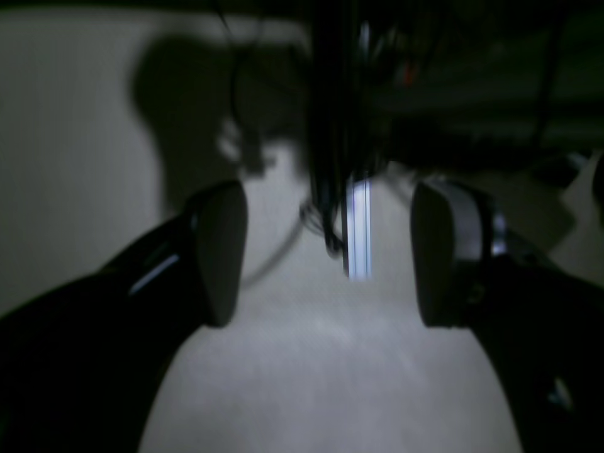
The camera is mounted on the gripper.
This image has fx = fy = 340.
Estimate the distance that separates the surface at (173, 70) and the surface at (117, 28). No need to be exact.
Around 29 mm
What distance separates the surface at (112, 83) from the surface at (138, 99)? No need to be exact.
Around 13 mm
Find the distance between the surface at (117, 28) and the camera. No need to be exact.
Around 168 mm
Compute the depth of the surface at (4, 74) in camera coordinates. No need to be exact.
Around 174 mm
